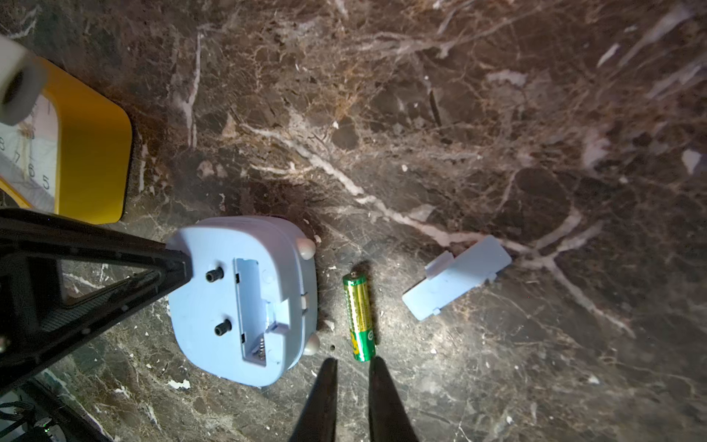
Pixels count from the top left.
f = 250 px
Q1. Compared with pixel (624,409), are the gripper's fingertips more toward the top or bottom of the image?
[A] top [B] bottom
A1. A

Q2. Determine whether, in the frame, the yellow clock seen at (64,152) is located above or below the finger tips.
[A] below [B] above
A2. B

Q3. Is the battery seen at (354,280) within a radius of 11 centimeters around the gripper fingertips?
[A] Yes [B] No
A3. A

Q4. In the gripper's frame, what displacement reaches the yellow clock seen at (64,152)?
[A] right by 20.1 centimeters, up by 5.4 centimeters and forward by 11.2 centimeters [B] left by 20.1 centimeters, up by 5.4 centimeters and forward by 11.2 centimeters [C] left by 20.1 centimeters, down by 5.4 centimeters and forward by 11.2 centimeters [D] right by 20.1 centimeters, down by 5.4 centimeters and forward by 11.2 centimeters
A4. B

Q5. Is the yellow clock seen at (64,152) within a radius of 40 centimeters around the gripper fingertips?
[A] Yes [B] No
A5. A

